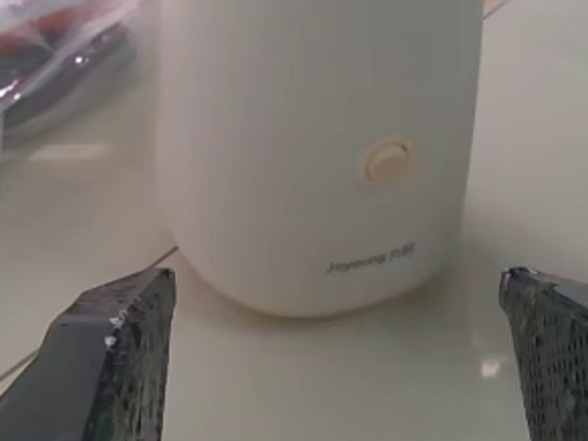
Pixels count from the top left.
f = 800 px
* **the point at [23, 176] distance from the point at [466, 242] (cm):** 22.2
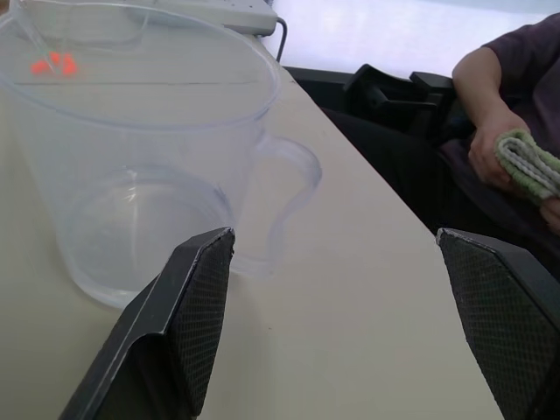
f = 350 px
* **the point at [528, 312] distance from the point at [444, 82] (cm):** 86.9
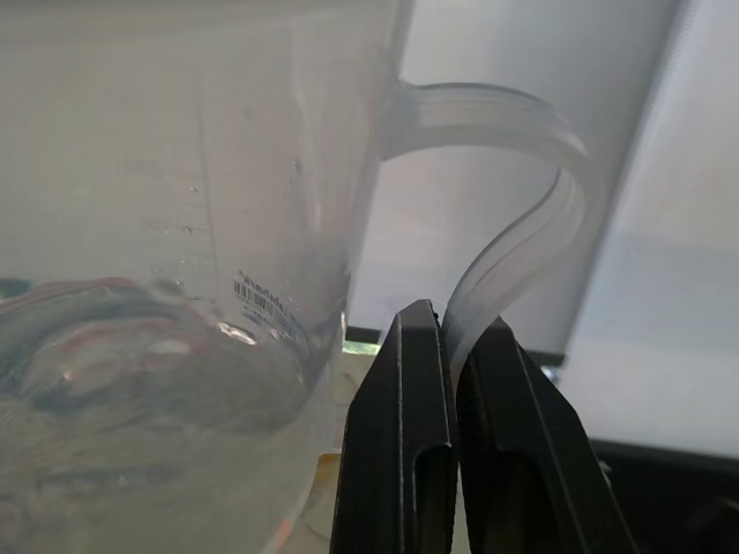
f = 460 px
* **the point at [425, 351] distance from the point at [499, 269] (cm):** 1.8
